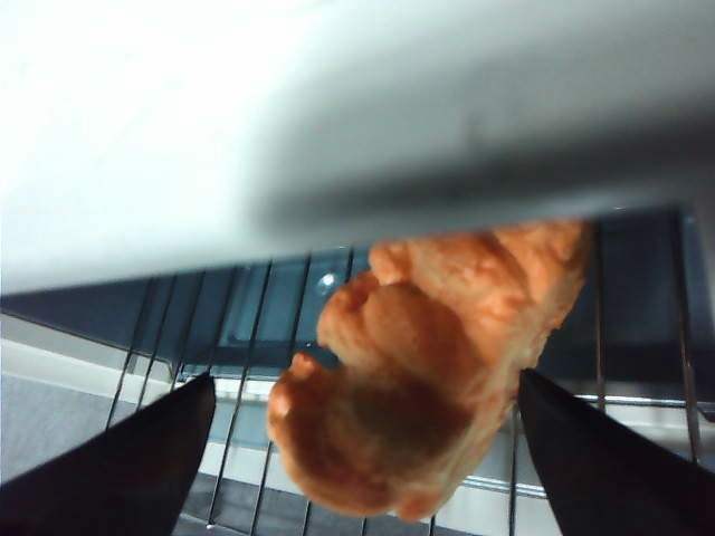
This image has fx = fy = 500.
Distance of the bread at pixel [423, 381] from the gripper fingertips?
The bread at pixel [423, 381] is 1.7 centimetres away.
